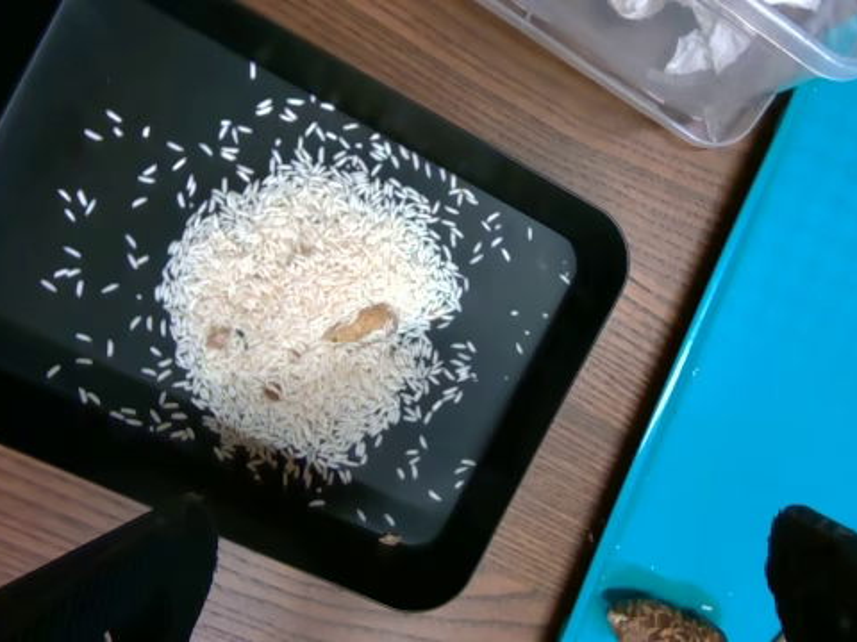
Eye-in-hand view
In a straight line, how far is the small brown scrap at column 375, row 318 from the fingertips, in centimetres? 17.1
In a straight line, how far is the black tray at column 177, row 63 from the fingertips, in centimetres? 24.5
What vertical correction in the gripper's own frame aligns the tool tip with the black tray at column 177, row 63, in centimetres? up: 6.4
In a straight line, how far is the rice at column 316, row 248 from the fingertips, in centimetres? 18.5
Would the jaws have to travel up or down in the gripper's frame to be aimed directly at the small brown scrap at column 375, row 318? down
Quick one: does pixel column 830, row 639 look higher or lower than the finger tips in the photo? lower
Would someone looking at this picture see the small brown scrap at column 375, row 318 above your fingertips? yes
